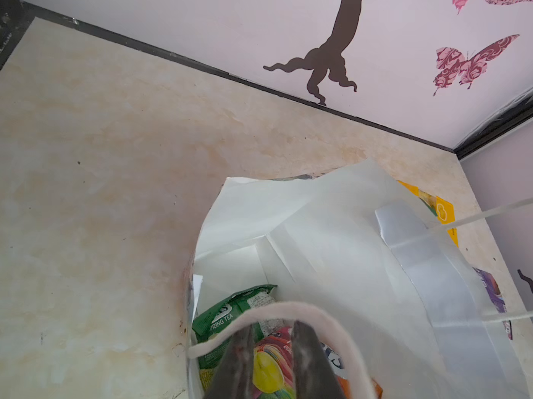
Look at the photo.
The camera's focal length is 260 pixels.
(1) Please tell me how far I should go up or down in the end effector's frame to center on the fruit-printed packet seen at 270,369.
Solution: 17 cm down
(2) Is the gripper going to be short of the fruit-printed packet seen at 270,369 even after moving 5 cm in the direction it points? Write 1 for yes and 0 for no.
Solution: 1
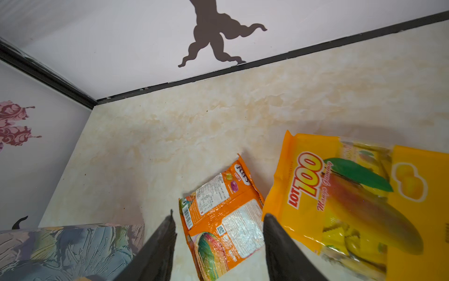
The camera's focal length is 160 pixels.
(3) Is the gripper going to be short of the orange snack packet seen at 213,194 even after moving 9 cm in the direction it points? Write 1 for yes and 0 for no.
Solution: 1
